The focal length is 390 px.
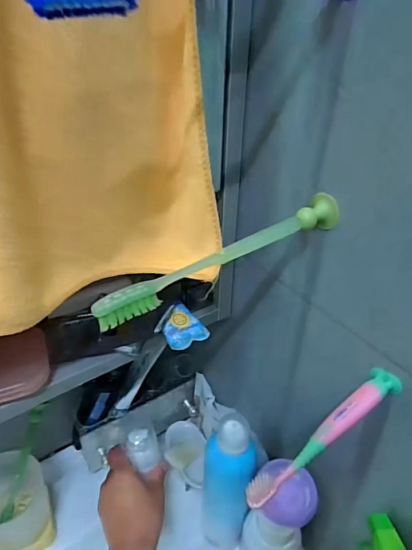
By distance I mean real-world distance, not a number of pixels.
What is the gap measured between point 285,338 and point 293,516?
7.24 inches

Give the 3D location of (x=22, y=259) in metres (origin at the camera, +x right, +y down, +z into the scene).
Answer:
(-0.114, -0.009, 0.244)

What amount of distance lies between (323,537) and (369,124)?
0.453 m

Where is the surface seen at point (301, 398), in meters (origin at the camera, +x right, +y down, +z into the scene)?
(0.099, 0.128, 0.409)

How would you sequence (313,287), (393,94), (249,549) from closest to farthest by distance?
(393,94) → (313,287) → (249,549)

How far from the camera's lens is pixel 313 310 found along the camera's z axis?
13.81 inches

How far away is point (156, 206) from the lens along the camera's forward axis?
0.310 meters

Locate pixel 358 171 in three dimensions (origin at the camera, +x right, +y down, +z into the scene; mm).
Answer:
(103, -70, 266)

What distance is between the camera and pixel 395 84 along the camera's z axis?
22.9 cm

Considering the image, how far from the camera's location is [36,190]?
243 mm

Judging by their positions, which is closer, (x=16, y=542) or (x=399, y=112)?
(x=399, y=112)

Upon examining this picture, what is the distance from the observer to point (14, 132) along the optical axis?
22.0 cm

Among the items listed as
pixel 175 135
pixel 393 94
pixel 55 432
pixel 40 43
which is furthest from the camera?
pixel 55 432

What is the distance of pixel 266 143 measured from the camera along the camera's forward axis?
330mm

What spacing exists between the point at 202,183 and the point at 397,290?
155 millimetres

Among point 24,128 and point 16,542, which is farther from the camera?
point 16,542

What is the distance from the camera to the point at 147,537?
1.348 ft

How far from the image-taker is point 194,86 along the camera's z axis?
9.79 inches

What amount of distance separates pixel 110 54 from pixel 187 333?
259 mm

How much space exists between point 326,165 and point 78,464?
547 mm

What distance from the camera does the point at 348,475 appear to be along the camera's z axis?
1.254 ft

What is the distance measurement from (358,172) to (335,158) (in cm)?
2.1
